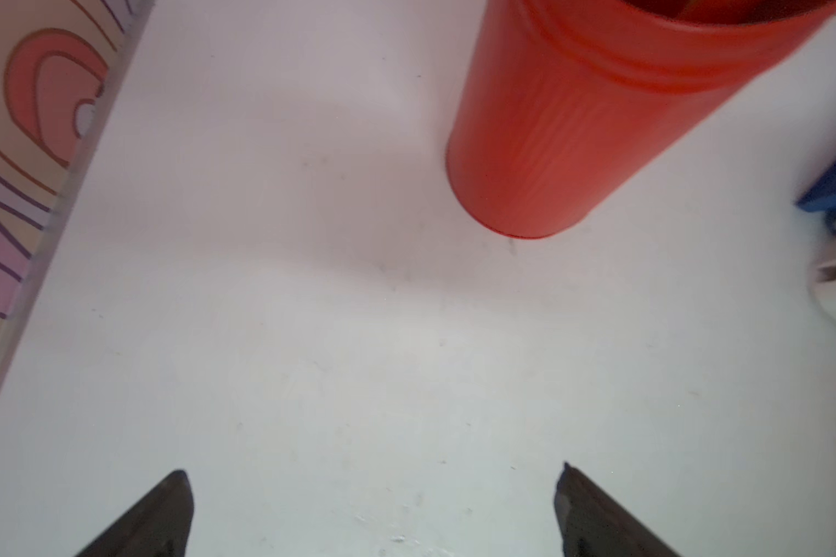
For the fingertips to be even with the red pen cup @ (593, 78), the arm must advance seven centimetres.
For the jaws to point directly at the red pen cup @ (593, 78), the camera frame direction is up.
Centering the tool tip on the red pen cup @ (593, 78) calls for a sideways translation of seven centimetres to the right.
